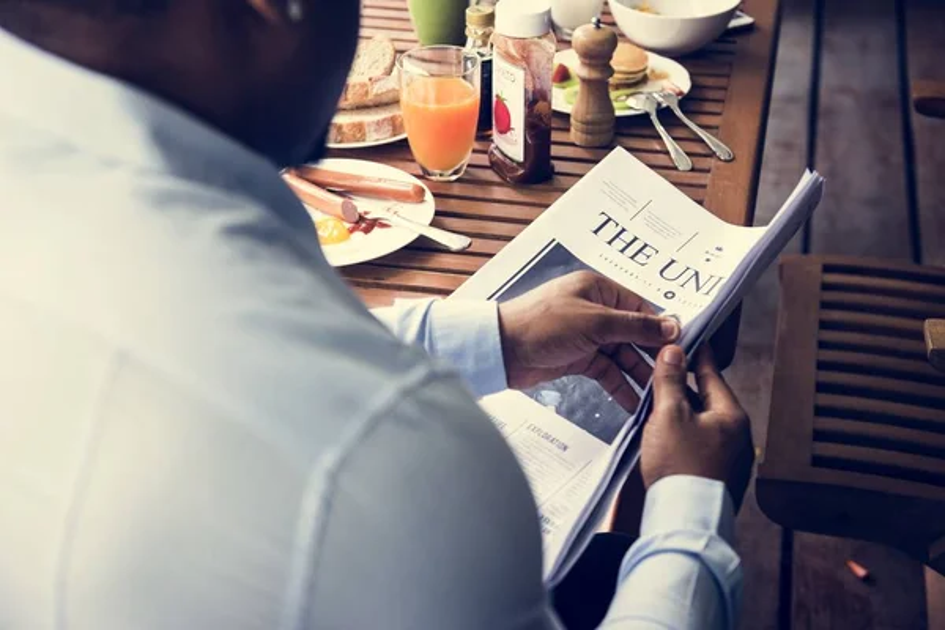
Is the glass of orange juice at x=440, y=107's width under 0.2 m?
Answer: yes
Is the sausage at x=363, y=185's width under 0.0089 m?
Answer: no
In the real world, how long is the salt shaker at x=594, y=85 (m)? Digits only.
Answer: 0.14
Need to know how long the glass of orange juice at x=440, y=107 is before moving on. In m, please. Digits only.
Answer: 0.15
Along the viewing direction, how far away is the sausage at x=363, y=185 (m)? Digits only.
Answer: 1.76
